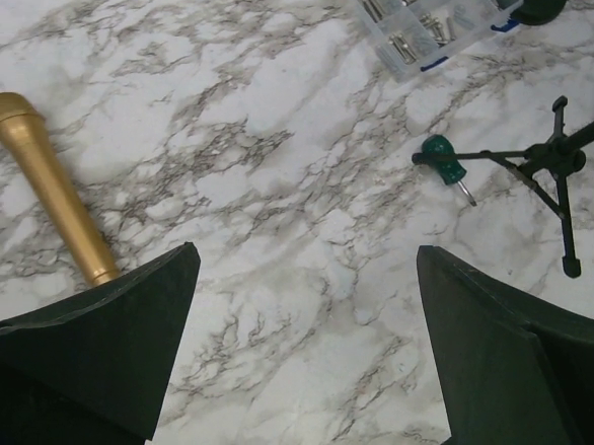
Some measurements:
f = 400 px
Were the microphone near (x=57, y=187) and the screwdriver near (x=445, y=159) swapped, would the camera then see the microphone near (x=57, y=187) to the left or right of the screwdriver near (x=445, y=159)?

Right.

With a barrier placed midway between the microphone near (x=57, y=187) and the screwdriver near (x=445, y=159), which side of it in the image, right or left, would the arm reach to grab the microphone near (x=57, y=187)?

Left.

